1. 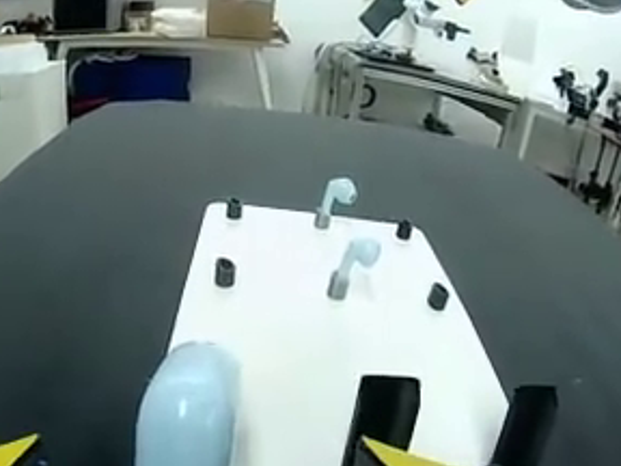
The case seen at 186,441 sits 9 cm from the camera.
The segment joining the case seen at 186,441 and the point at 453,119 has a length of 328 cm.
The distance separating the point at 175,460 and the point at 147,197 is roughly 28 cm.
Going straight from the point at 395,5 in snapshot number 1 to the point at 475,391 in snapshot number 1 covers 27 cm.
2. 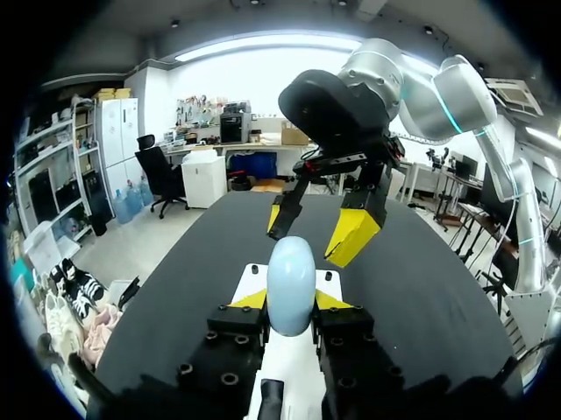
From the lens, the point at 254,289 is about 26 cm away.
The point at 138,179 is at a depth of 231 cm.
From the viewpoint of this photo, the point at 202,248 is 35 cm away.
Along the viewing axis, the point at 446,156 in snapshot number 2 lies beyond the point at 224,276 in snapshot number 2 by 183 cm.
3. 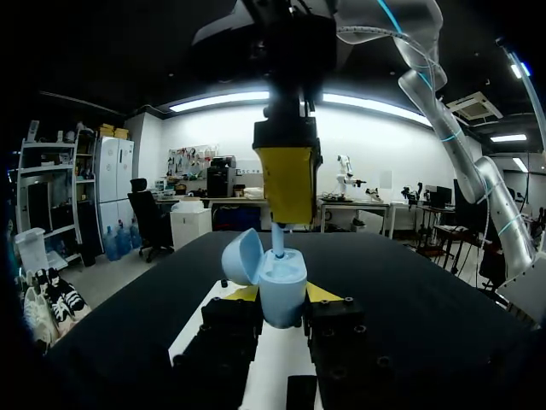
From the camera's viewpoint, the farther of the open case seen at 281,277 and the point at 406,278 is the point at 406,278.
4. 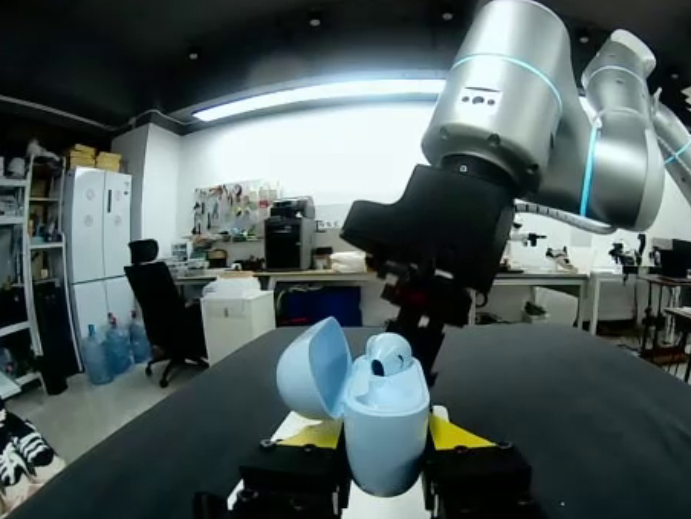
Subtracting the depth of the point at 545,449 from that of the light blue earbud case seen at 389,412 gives -12 cm.
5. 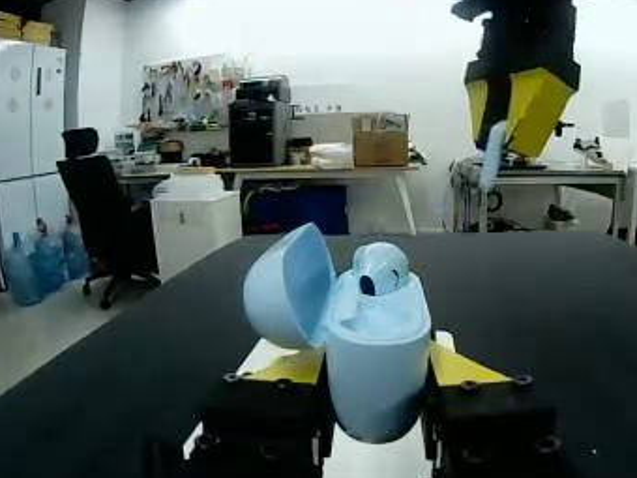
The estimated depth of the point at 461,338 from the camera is 32 cm.
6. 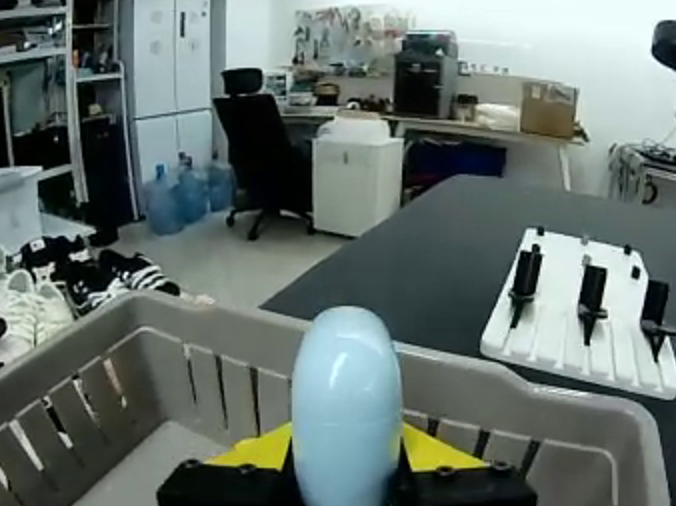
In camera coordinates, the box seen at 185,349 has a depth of 20 cm.
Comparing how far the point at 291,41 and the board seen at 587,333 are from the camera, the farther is the point at 291,41.
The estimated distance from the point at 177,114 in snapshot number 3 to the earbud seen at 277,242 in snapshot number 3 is 419 cm.
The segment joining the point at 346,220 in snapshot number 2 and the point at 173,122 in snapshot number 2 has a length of 394 cm.
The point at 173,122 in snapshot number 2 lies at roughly 264 cm from the camera.
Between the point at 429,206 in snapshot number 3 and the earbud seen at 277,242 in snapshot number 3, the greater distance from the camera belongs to the point at 429,206 in snapshot number 3.
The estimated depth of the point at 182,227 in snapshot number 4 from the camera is 359 cm.
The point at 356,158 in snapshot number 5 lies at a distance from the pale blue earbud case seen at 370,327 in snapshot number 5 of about 244 cm.
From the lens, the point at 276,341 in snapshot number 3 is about 17 cm away.
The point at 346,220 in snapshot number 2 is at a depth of 11 cm.
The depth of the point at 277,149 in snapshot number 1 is 48 cm.
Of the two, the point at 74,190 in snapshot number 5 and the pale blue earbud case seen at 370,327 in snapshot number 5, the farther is the point at 74,190 in snapshot number 5.
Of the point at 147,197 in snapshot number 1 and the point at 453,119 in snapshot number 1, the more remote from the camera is the point at 453,119 in snapshot number 1.
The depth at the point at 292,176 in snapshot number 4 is 326 cm.
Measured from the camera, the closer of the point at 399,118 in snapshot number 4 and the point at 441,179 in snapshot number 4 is the point at 441,179 in snapshot number 4.
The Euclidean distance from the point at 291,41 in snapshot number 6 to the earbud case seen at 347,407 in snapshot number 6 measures 415 cm.
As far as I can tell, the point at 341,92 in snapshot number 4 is 280 cm from the camera.
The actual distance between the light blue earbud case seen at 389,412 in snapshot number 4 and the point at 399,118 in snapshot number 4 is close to 333 cm.
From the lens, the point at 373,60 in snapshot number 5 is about 281 cm away.
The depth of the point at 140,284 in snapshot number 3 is 25 cm.
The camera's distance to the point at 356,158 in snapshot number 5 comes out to 247 cm.
